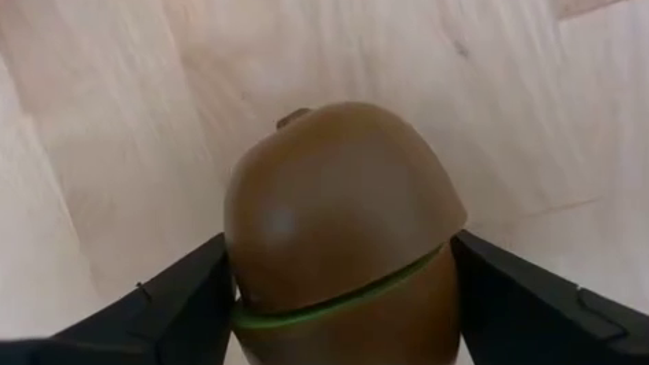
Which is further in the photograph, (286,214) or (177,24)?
(177,24)

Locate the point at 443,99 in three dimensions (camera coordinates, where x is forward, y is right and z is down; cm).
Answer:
(11.6, 3.0, -2.1)

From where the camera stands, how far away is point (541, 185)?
4.68 inches

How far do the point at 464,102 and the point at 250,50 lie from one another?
57 millimetres

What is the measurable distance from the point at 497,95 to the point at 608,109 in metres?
0.03

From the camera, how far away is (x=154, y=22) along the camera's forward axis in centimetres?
11.4

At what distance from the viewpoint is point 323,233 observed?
82 mm

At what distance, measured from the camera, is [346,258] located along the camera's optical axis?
82mm

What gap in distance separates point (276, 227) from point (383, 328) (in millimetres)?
27

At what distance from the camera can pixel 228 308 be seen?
0.09 m

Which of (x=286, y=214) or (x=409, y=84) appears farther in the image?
(x=409, y=84)

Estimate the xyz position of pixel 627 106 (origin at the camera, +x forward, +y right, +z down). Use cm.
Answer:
(11.4, 7.5, -1.9)

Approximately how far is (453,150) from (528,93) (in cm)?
2.3

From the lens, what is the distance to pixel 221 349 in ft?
0.29

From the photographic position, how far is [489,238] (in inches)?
4.81

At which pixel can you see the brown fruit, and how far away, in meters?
[340, 254], 0.082 meters

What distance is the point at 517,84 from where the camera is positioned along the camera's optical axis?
0.375 feet
